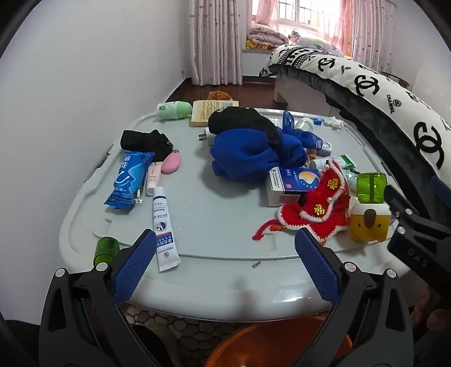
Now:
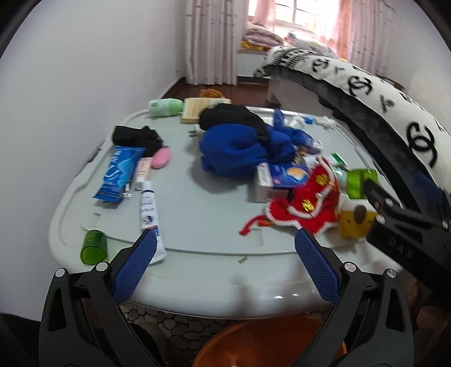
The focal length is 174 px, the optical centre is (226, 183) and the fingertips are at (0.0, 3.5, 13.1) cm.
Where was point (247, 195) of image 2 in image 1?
[259, 199]
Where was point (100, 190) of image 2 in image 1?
[111, 196]
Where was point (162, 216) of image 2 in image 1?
[175, 222]
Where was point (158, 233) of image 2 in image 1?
[172, 240]
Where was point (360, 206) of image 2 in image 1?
[370, 210]
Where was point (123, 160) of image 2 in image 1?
[134, 165]
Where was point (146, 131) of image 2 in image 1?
[155, 135]
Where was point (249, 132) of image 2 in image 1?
[260, 137]
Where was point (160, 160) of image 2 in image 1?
[170, 165]
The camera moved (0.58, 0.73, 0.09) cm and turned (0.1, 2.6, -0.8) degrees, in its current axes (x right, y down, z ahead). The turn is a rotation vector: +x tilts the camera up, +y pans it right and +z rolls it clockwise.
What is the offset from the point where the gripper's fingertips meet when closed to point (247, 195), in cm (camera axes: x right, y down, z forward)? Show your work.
Match in image 1: (259, 199)
Lens distortion: small
With the camera's turn undone = (259, 199) rotated by (-0.1, -2.6, 0.8) degrees = (251, 200)
Parallax in y = 200 - 195 = 5 px, too small to triangulate
Depth by eye ≈ 24.2 cm
Right of the camera = (x - centre x) * depth / focal length = (247 - 226) * 24.2 / 174 = 2.9 cm
Down from the camera = (y - centre y) * depth / focal length = (195 - 183) * 24.2 / 174 = 1.7 cm
From the fingertips = (right, down, depth) - fingertips = (2.9, 1.7, 24.2) - (0.0, 3.5, 13.1) = (2.9, -1.8, 11.1) cm
Would closing now pinch that exact spot? no
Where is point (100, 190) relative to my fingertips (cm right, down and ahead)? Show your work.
Match in image 1: (111, 196)
Lens distortion: too large to triangulate
Depth by eye ≈ 20.1 cm
Right of the camera ≈ -18.2 cm
Down from the camera ≈ 1.0 cm
From the fingertips = (right, down, depth) - fingertips = (-18.2, 1.0, 20.1) - (0.0, 3.5, 13.1) = (-18.2, -2.5, 7.0) cm
Would closing now pinch that exact spot? no
